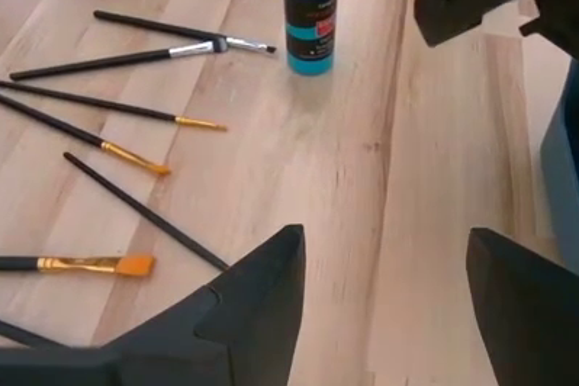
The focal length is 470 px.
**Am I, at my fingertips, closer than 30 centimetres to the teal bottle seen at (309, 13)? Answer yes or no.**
Yes

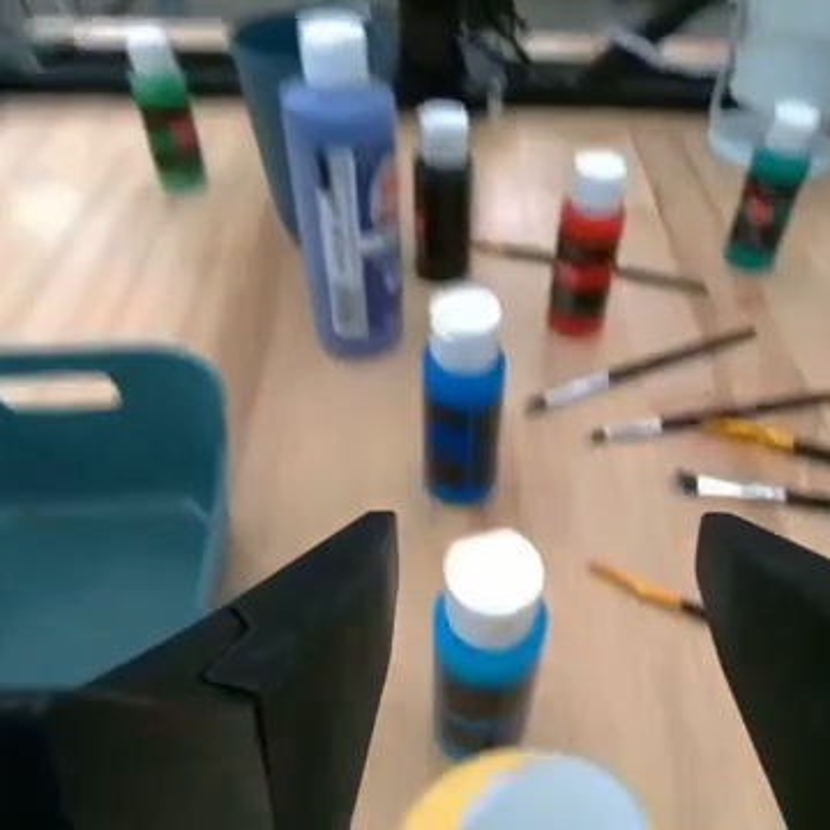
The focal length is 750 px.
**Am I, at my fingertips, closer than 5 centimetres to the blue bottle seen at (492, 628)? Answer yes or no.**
No

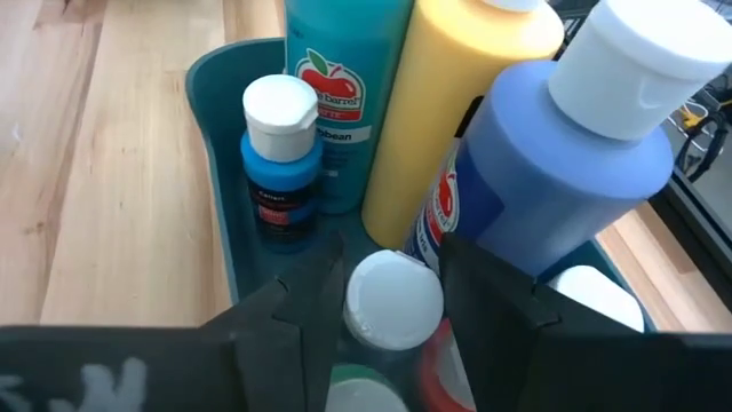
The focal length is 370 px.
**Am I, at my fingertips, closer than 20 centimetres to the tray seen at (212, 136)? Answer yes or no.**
Yes

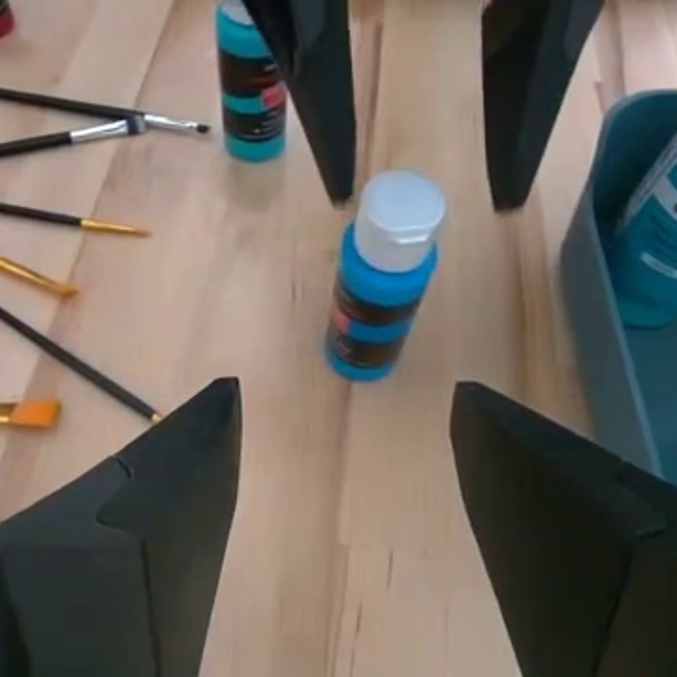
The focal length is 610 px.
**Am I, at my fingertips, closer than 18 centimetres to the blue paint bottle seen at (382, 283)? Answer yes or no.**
Yes

